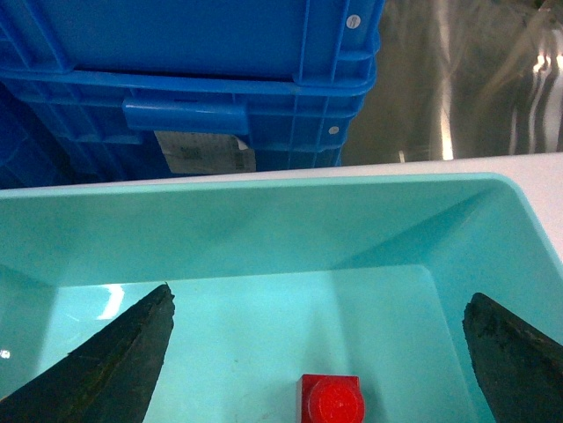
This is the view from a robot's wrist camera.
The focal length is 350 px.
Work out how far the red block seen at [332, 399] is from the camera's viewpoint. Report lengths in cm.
about 15.9 centimeters
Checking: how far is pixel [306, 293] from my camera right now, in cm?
about 24.4 centimeters
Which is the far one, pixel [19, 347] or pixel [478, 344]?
pixel [19, 347]
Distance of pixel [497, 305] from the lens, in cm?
about 10.0 centimeters
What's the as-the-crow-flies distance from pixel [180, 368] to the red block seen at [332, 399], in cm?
about 10.4 centimeters
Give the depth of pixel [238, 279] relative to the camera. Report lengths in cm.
about 24.6 centimeters
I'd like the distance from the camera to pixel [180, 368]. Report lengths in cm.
about 21.6 centimeters
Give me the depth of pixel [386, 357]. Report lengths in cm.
about 22.6 centimeters
